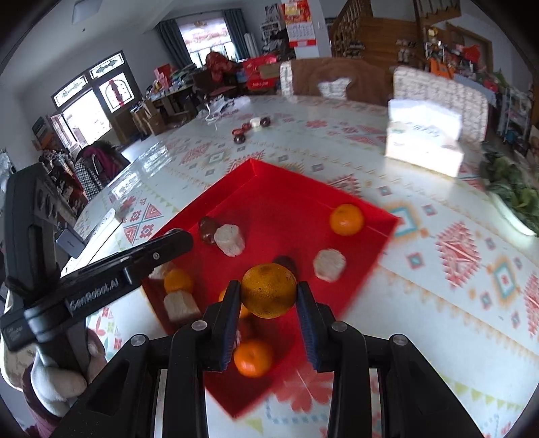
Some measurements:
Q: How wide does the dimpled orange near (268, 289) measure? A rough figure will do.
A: ~31 millimetres.
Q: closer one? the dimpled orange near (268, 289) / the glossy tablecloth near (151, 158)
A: The dimpled orange.
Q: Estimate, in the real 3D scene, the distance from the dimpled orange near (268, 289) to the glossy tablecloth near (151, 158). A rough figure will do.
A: ~647 millimetres.
